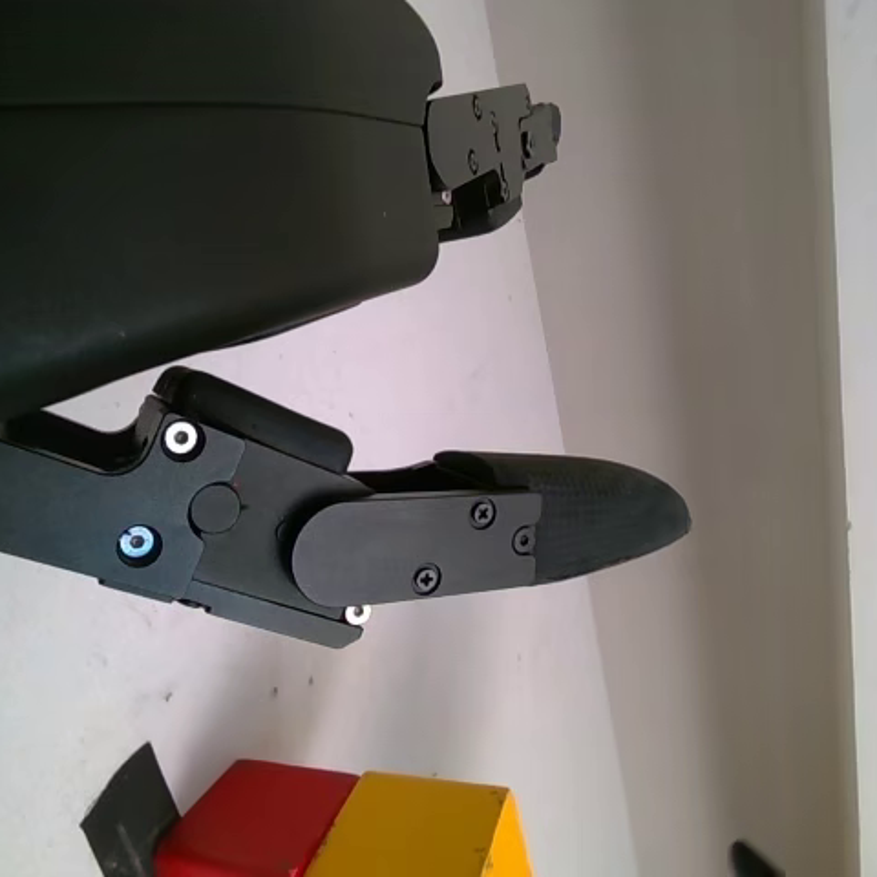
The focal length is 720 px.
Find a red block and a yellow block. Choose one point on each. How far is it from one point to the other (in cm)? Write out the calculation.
Red block: pixel (260, 823), depth ≈ 20.5 cm
Yellow block: pixel (406, 826), depth ≈ 19.3 cm
Offset in the image plane ≈ 4.2 cm
Depth offset = 20.5 - 19.3 = 1.2 cm
Total distance = √(offset in the image plane² + depth offset²) = √(4.2² + 1.2²) = 4.4 cm
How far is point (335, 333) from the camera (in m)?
0.294
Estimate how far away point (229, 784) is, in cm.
22.6
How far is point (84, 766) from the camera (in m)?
0.186
